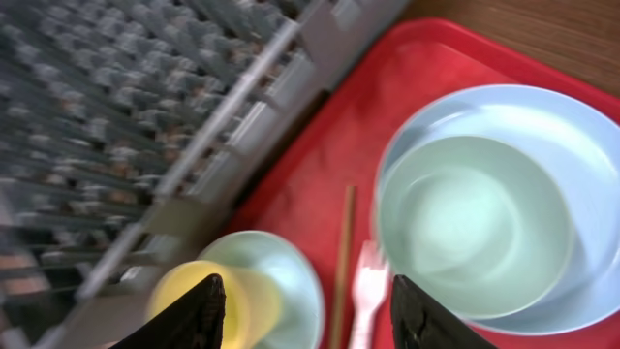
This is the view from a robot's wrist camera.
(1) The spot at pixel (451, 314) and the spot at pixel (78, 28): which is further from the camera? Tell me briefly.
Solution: Farther: the spot at pixel (78, 28)
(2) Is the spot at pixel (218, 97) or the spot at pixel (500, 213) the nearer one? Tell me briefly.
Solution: the spot at pixel (500, 213)
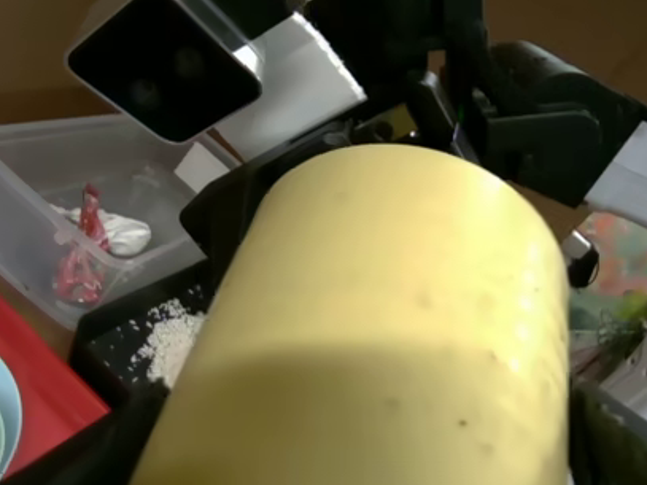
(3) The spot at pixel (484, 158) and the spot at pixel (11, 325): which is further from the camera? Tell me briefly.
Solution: Farther: the spot at pixel (11, 325)
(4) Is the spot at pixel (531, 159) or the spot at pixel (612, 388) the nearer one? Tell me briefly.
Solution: the spot at pixel (531, 159)
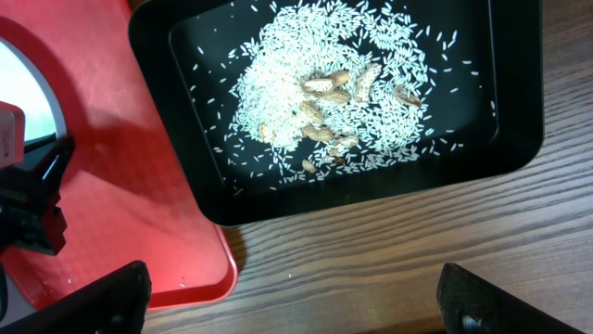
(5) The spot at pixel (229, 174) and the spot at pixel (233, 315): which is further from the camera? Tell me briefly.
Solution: Farther: the spot at pixel (233, 315)
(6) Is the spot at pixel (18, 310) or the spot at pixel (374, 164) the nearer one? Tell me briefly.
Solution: the spot at pixel (374, 164)
